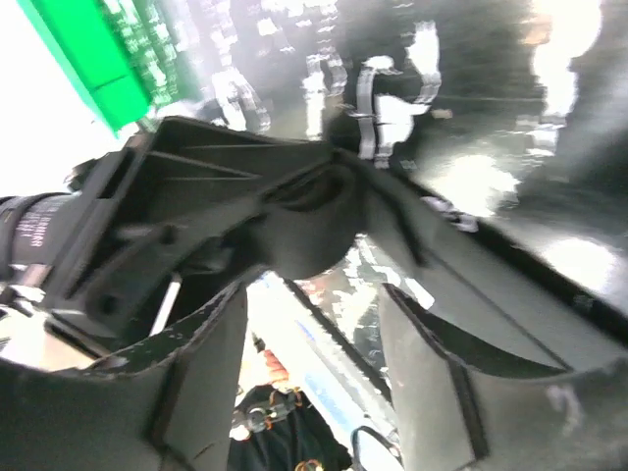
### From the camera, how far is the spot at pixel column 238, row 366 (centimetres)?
It's roughly 12.9 cm from the lens.

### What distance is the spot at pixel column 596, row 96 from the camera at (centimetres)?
The spot at pixel column 596, row 96 sits about 8.3 cm away.

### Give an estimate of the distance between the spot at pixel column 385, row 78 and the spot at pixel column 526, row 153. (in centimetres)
The distance is about 5.4 cm.

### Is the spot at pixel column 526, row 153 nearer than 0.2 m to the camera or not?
Yes.

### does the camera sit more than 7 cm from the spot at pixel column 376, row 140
Yes.

